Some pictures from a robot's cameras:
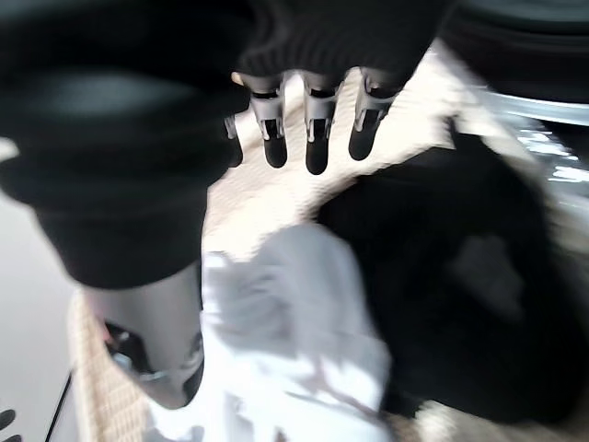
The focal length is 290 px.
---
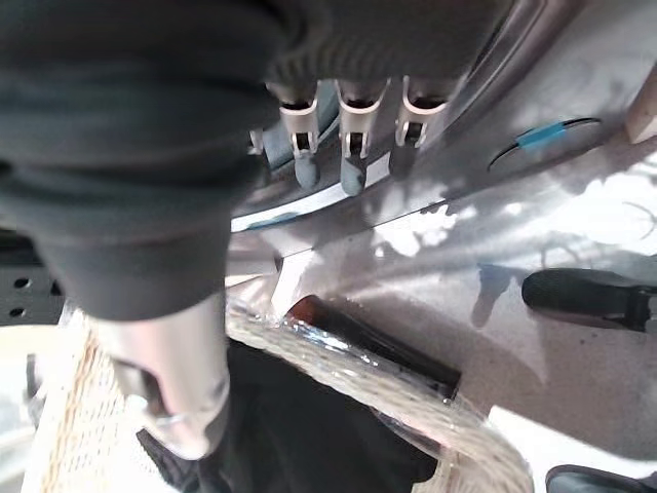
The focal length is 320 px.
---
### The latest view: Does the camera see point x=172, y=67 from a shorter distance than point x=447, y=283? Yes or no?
Yes

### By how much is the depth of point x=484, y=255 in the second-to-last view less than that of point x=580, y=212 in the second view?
0.341 m

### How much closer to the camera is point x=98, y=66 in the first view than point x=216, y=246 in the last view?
0.024 m

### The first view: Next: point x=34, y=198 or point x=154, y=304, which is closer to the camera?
Point x=34, y=198

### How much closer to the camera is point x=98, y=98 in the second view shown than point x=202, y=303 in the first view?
0.049 m

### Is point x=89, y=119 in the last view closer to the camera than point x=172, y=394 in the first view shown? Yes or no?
Yes

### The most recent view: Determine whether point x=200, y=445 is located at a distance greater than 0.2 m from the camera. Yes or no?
No

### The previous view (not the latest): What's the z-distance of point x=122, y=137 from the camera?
0.049 m

